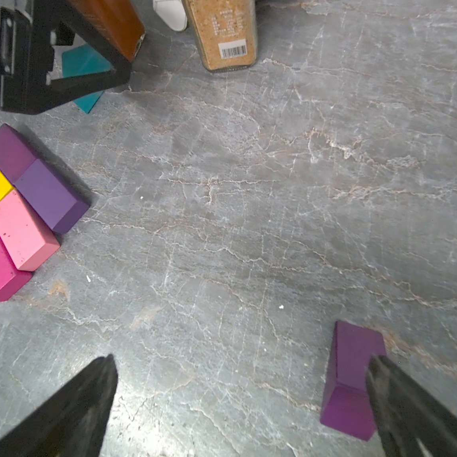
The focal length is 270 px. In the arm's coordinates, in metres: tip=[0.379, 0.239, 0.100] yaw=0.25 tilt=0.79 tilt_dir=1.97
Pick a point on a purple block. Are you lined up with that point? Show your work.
Purple block: pixel (350, 372)
Spot straight below the gripper: (262, 343)
Offset right in the picture ≈ 0.050 m
Offset up in the picture ≈ -0.011 m
Picture right, in the arm's axes = (cos(yaw), sin(yaw)) = (cos(0.25), sin(0.25)) = (0.969, 0.247)
Picture up, in the arm's axes = (-sin(yaw), cos(yaw)) = (-0.247, 0.969)
Move = offset right · picture right + offset up · picture up = 0.050 · (0.969, 0.247) + (-0.011) · (-0.247, 0.969) = (0.051, 0.002) m
Target = tip + move = (0.379, 0.239) + (0.051, 0.002) = (0.430, 0.241) m
Length of the move = √(0.051² + 0.002²) = 0.051 m
Lined up (within 0.02 m)? 0.051 ≥ 0.02, so no
